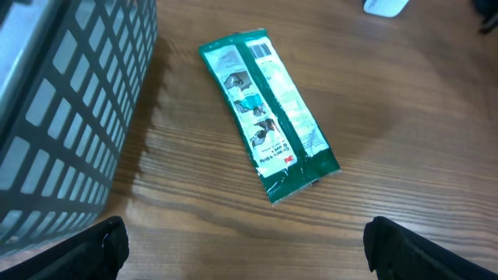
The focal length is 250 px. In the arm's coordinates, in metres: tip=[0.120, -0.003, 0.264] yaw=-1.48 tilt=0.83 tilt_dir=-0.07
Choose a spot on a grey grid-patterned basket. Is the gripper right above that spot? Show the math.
Grey grid-patterned basket: at (64, 131)
Spot straight below the gripper: (214, 233)
Gap right in the image ≈ -0.126 m
Gap up in the image ≈ 0.070 m
Image right, in the arm's axes = (cos(yaw), sin(yaw)) = (cos(-1.48), sin(-1.48)) = (0.091, -0.996)
Image up, in the arm's axes = (-sin(yaw), cos(yaw)) = (0.996, 0.091)
Move = gap right * image right + gap up * image up = -0.126 * (0.091, -0.996) + 0.070 * (0.996, 0.091) = (0.058, 0.132) m
Goal = tip + move = (0.120, -0.003) + (0.058, 0.132) = (0.178, 0.129) m
Length of the move = sqrt(0.058^2 + 0.132^2) = 0.144 m
Lined up (within 0.02 m)? 0.144 >= 0.02, so no
